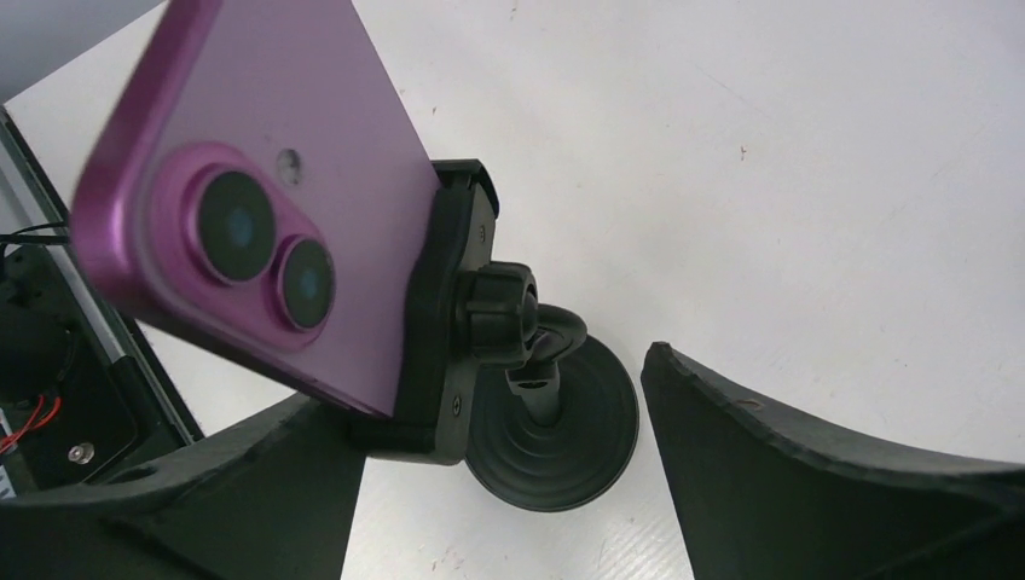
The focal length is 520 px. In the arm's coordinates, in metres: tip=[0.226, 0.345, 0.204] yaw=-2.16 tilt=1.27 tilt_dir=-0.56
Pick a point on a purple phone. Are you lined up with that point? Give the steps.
Purple phone: pixel (258, 186)
Where the gripper would land if lowered vertically: (508, 356)
Error right in the image ≈ -0.024 m
Error up in the image ≈ 0.001 m
Image right, in the arm's axes = (cos(yaw), sin(yaw)) = (cos(-2.16), sin(-2.16)) = (-0.556, -0.831)
Image up, in the arm's axes = (-sin(yaw), cos(yaw)) = (0.831, -0.556)
Move = error right × image right + error up × image up = -0.024 × (-0.556, -0.831) + 0.001 × (0.831, -0.556) = (0.014, 0.019) m
Target = tip + move = (0.226, 0.345) + (0.014, 0.019) = (0.240, 0.364) m
Length of the move = √(0.014² + 0.019²) = 0.024 m
Lined up (within 0.02 m)? 0.024 ≥ 0.02, so no
